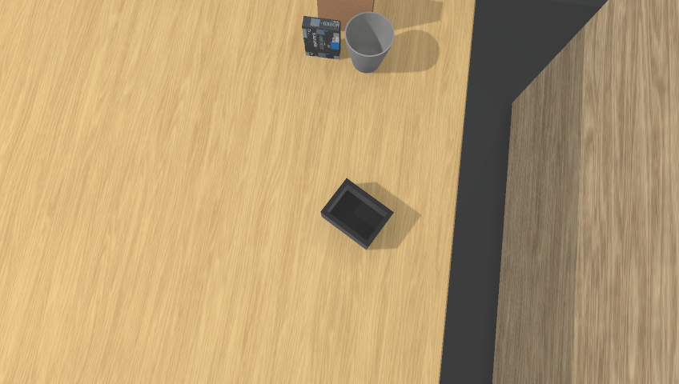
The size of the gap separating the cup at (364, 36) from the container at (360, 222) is 16.1 cm.
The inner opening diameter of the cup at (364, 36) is 6.2 cm.
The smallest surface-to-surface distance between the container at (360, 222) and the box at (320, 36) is 18.9 cm.
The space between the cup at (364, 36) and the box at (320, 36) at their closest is 0.7 cm.
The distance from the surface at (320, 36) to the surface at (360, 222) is 25.7 cm.
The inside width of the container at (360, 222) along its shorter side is 4.4 cm.
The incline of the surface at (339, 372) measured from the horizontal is 0 degrees.
